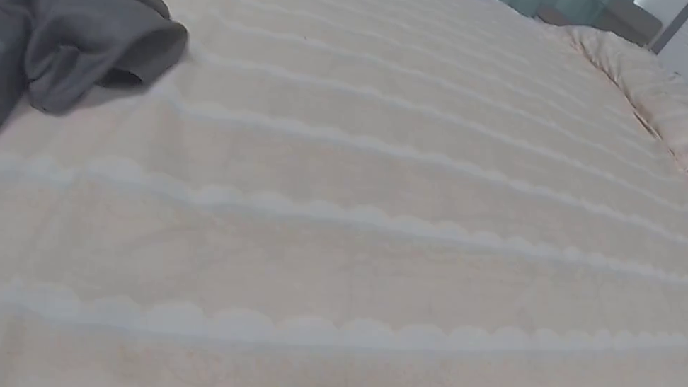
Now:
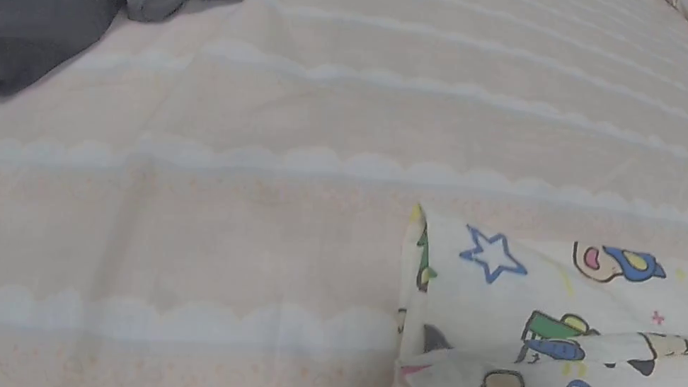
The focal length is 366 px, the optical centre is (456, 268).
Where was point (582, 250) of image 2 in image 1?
out of view
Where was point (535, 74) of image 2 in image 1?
[446, 185]
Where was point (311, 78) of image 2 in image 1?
[191, 206]
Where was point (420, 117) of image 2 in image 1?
[302, 255]
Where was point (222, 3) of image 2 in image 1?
[124, 94]
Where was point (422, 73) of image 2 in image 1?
[315, 195]
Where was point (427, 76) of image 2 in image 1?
[320, 199]
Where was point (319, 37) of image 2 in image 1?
[213, 147]
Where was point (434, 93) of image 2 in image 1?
[325, 222]
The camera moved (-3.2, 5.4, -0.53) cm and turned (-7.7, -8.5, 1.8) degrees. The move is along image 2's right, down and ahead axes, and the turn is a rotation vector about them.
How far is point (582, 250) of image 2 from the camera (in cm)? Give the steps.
Match in image 1: out of view, so can't triangulate
Depth ≈ 17.1 cm
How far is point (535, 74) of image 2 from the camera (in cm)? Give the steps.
Match in image 1: (446, 185)
Lens distortion: too large to triangulate
Depth ≈ 26.3 cm
